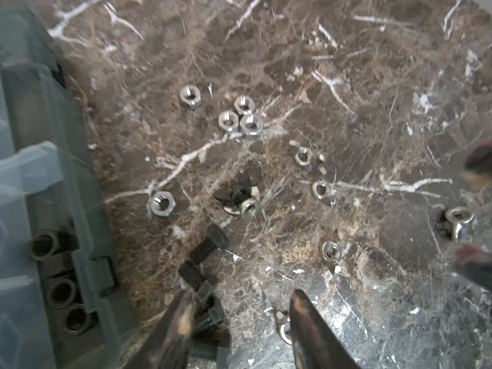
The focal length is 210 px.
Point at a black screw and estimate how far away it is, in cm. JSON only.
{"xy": [216, 241], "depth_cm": 17.5}
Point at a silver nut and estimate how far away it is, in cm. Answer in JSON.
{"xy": [162, 203], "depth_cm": 19.9}
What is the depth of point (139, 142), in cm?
21.5
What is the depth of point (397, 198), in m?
0.221
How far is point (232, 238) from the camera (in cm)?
19.8
